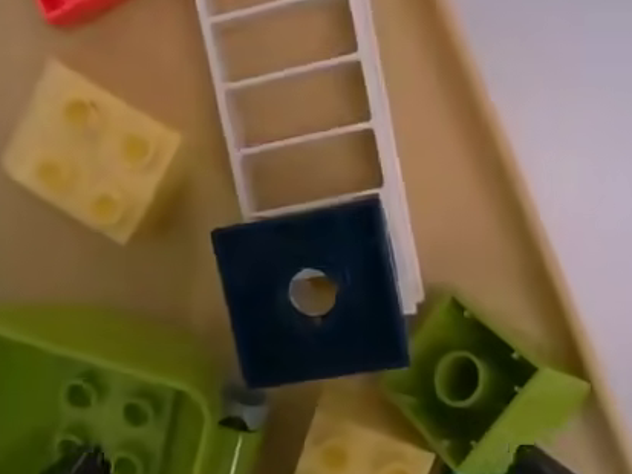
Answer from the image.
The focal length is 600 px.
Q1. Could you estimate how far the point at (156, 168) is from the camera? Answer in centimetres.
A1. 15.0 centimetres

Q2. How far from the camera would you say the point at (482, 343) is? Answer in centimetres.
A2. 14.5 centimetres

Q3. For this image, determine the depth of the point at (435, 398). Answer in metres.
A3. 0.149 metres

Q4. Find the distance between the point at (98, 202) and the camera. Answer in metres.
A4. 0.152 metres

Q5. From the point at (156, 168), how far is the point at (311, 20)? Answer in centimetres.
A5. 5.4 centimetres

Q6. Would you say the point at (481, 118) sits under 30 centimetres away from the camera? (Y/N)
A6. Y

